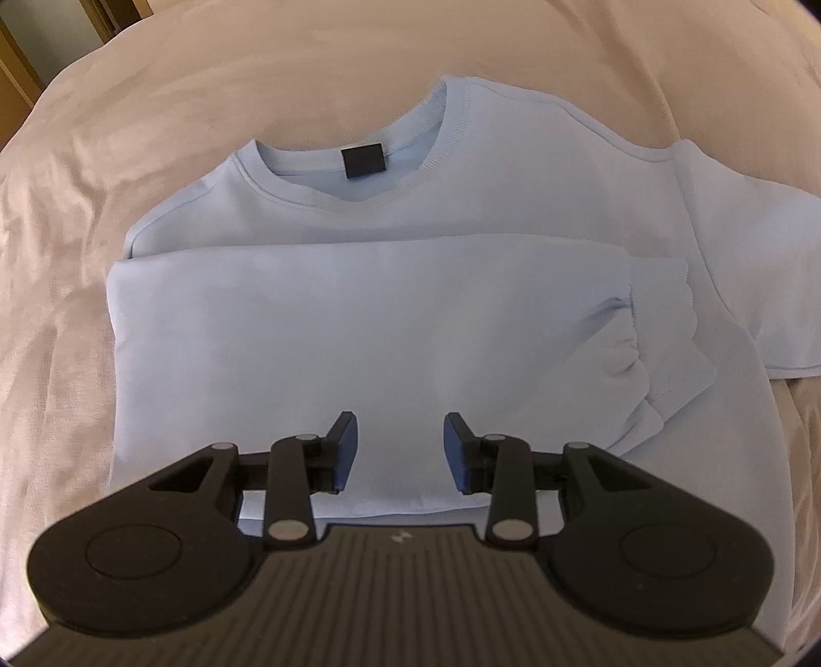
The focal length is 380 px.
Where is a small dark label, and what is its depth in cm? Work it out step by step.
Position in the image: (364, 161)
Endpoints: (343, 165), (385, 156)
Apparent size = sqrt((385 - 343)^2 + (165 - 156)^2) = 43 px
Physical size: about 3.1 cm
Distance from the camera = focal length * physical size / apparent size = 380 * 3.1 / 43 = 27.4 cm
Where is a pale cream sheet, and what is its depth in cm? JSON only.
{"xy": [92, 215], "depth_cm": 27.6}
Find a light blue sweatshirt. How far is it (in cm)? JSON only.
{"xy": [317, 328], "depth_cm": 20.0}
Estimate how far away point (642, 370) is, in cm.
17.1
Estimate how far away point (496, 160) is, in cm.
24.0
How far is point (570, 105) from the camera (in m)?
0.244
